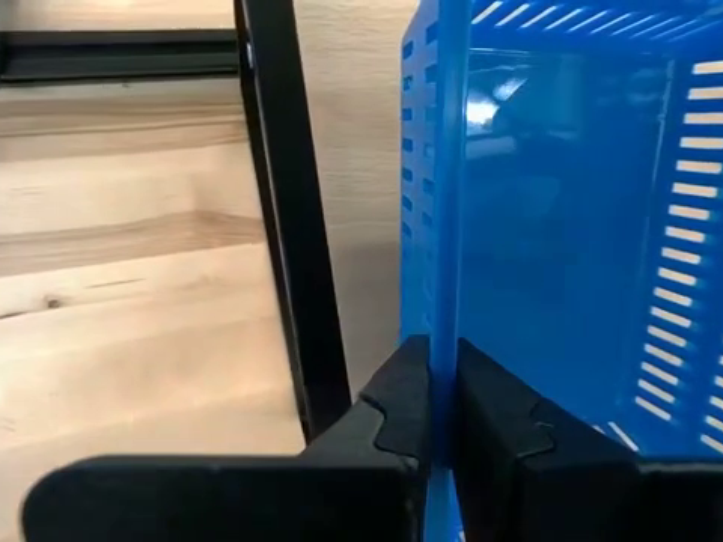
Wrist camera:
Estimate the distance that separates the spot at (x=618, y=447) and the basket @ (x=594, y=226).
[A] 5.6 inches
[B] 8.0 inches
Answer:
A
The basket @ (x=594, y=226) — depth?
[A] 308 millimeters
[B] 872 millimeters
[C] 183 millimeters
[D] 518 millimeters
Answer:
C
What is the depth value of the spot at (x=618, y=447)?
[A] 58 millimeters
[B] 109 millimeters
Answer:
A
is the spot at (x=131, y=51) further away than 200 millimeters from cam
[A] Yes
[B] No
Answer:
A
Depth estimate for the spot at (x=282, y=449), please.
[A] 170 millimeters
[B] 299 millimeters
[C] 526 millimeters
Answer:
B
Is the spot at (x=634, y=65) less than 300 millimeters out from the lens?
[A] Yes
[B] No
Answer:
A
